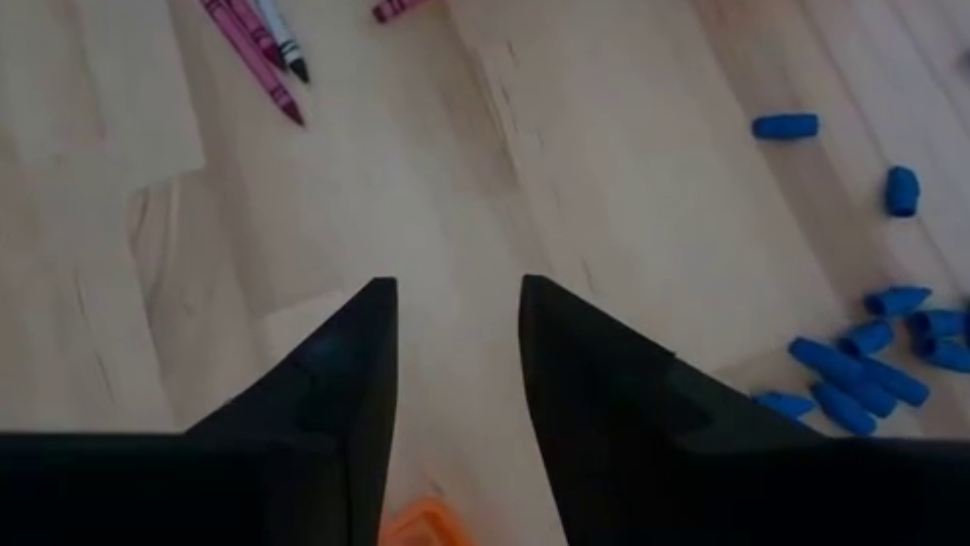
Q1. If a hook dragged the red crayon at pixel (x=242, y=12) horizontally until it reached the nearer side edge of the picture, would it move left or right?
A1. left

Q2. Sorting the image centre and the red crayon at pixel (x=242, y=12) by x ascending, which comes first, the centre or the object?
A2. the object

